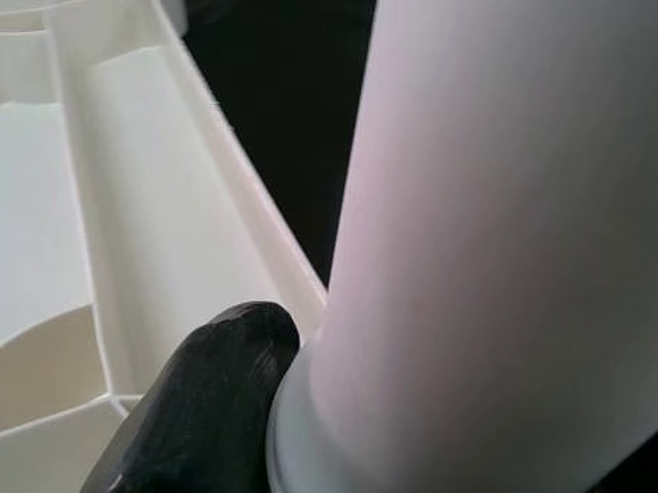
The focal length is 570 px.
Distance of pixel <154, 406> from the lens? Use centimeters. 6.3 centimeters.
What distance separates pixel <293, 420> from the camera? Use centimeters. 6.5 centimeters.
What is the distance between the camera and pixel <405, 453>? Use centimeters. 5.5 centimeters.
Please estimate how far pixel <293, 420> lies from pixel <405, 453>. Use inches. 0.6 inches.
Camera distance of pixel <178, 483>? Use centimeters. 5.6 centimeters.
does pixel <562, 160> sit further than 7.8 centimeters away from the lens Nope.
